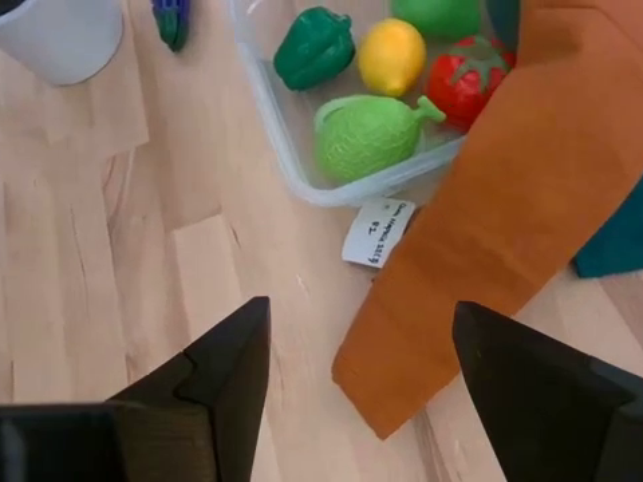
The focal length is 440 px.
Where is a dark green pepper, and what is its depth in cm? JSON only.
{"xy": [314, 48], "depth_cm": 27.7}
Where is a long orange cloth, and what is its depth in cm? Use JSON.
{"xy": [536, 188], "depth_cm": 20.2}
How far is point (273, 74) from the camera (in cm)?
32.8
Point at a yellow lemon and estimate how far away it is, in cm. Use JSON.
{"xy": [394, 56], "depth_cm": 26.5}
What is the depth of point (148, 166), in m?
0.336
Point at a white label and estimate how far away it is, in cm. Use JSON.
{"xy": [377, 230], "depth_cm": 27.1}
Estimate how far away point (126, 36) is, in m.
0.374
